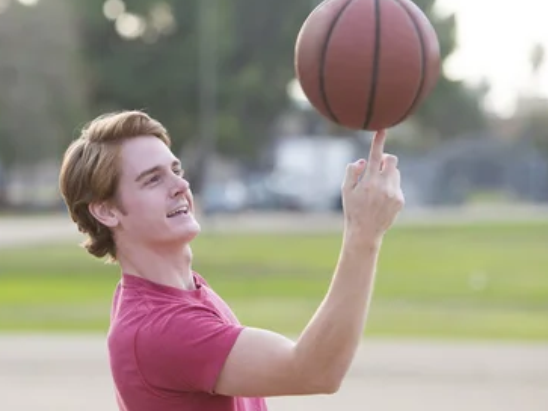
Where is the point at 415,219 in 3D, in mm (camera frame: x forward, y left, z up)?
(57346, -6245, -633)

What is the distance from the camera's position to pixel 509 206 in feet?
257

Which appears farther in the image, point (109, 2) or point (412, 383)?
point (109, 2)

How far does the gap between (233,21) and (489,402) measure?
64.1 meters

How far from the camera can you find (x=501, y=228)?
4893 cm

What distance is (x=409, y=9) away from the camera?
139 inches

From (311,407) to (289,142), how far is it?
54.8 metres

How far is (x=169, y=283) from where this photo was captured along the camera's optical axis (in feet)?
11.4

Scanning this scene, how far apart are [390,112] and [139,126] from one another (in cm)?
68

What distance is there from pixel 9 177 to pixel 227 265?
49791 mm

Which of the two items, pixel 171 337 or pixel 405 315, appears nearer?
pixel 171 337

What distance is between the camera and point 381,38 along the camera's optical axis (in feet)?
11.5

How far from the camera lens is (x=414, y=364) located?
1364 centimetres

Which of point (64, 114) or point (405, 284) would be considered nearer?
point (405, 284)

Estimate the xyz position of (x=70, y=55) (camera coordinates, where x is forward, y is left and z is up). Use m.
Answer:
(43.64, 6.90, 5.09)

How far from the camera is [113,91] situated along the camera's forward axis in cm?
6577

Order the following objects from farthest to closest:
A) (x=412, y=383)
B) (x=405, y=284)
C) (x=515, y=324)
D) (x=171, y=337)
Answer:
(x=405, y=284)
(x=515, y=324)
(x=412, y=383)
(x=171, y=337)

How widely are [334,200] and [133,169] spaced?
58557mm

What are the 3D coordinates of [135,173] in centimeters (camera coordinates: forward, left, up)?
(343, 37, 9)

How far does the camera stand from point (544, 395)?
12070 mm

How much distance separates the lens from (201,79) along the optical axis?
65591 millimetres

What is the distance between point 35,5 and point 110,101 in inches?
1029

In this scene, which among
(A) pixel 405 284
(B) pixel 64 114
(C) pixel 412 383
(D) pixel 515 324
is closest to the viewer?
(C) pixel 412 383
